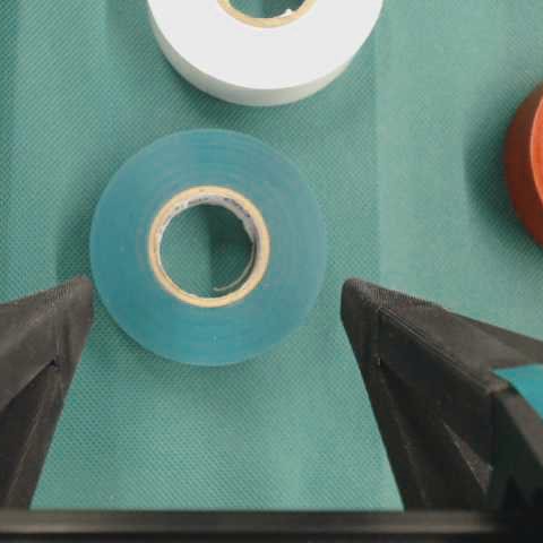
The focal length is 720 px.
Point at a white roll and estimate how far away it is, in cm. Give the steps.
Pixel: (265, 46)
Opposite edges: (163, 53), (356, 53)
Apparent span = 356 - 163 = 193 px
Real span: about 6.1 cm
Distance = focal length * real span / apparent span = 720 * 6.1 / 193 = 22.8 cm
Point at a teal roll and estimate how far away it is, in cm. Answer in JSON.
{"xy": [208, 242], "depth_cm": 23.5}
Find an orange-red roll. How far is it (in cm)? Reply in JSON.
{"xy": [542, 158], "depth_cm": 22.3}
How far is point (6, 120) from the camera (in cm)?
23.5
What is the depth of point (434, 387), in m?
0.114
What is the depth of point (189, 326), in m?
0.215
